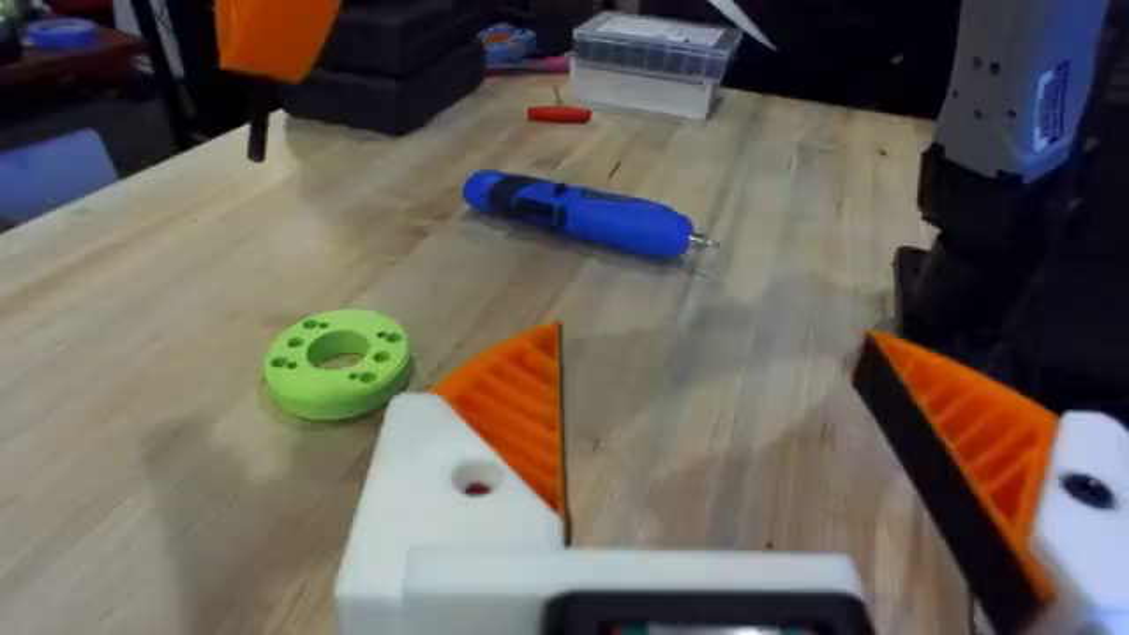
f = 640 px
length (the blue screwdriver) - 9.0 inches
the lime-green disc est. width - 3.3 inches
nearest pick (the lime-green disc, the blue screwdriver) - the lime-green disc
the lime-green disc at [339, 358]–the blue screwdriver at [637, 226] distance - 9.8 inches
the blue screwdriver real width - 1.6 inches
